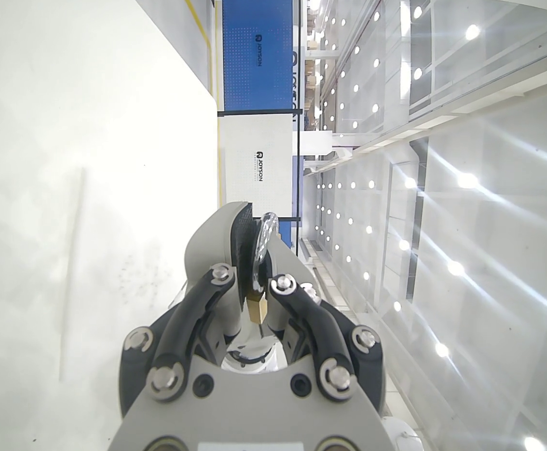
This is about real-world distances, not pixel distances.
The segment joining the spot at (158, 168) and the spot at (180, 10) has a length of 8 ft.
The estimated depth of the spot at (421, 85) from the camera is 13 ft.
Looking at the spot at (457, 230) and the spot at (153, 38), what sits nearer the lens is the spot at (153, 38).
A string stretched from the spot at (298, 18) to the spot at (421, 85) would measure 8 ft.
